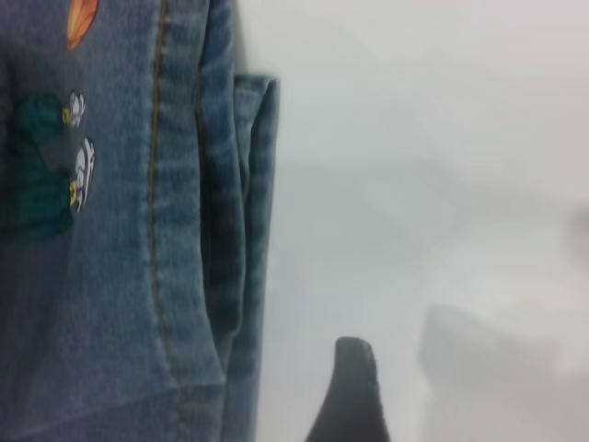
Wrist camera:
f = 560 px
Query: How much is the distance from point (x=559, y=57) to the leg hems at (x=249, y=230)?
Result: Approximately 121 mm
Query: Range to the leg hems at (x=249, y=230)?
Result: Approximately 209 mm
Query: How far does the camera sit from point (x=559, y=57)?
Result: Approximately 186 mm
